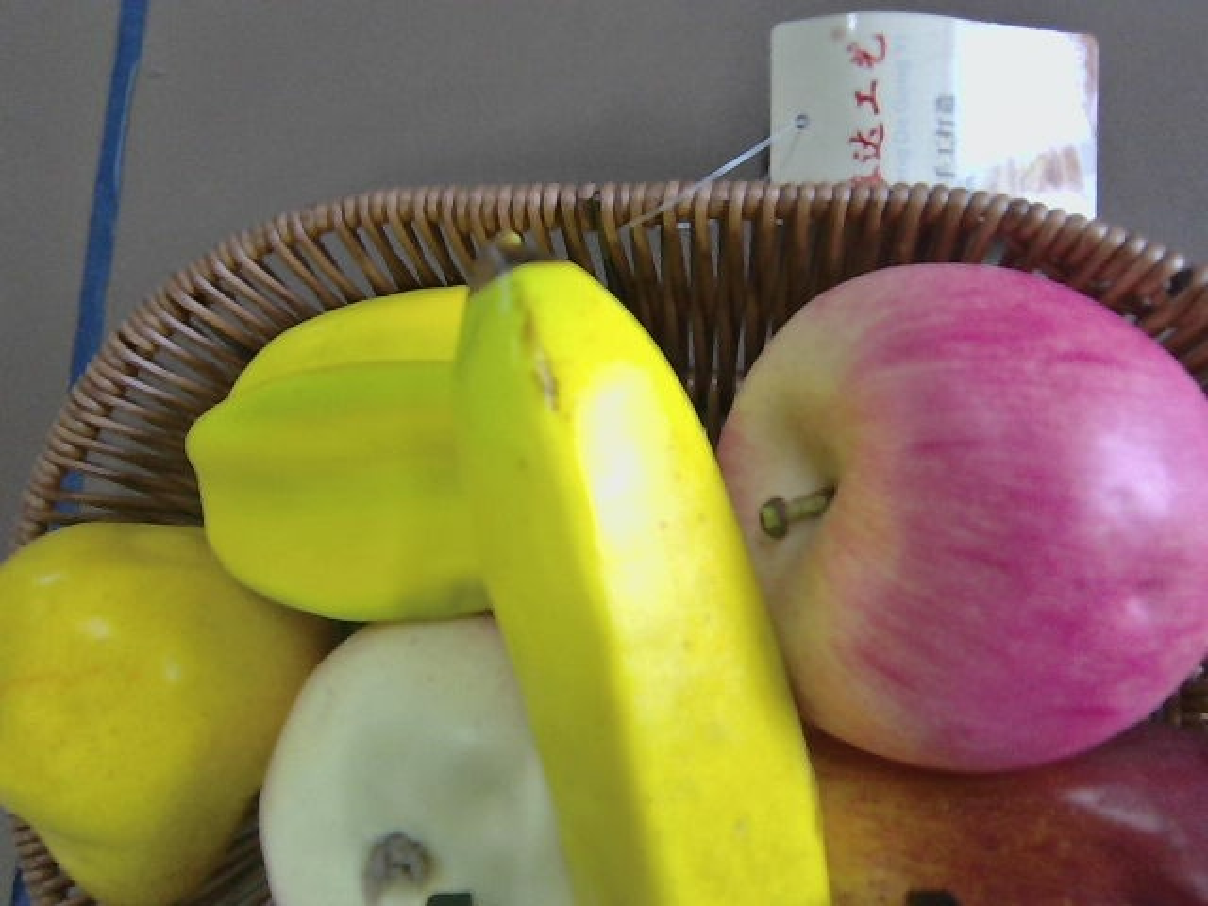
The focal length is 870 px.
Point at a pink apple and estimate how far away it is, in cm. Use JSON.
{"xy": [988, 604], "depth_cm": 11.6}
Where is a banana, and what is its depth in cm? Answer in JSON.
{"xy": [631, 614], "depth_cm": 12.0}
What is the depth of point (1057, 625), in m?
0.115
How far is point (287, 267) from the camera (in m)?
0.198
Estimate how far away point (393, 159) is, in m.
0.234
